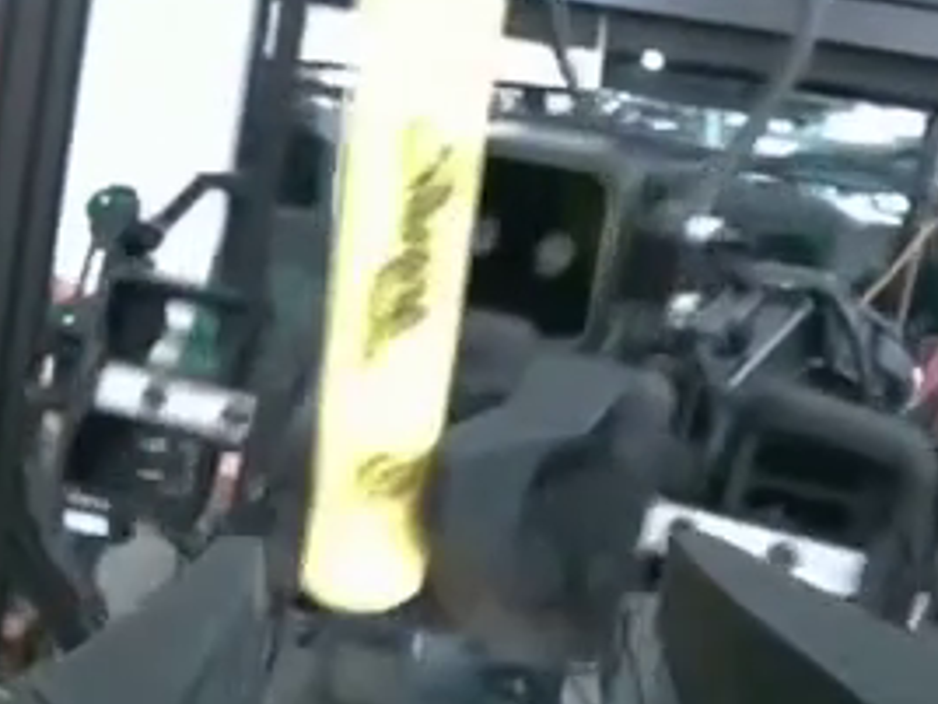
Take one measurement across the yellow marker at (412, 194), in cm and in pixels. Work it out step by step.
Real span ≈ 1.9 cm
Opposite edges: (336, 188), (479, 201)
Apparent span = √((479 - 336)² + (201 - 188)²) = 144 px
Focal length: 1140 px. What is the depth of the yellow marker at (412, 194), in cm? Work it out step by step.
Depth = focal length × real span / apparent span = 1140 × 1.9 / 144 = 15.0 cm
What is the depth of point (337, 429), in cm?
15.7
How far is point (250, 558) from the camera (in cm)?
10.1
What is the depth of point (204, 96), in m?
3.512
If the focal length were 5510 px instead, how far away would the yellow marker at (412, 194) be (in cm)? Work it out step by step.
Depth = focal length × real span / apparent span = 5510 × 1.9 / 144 = 72.7 cm
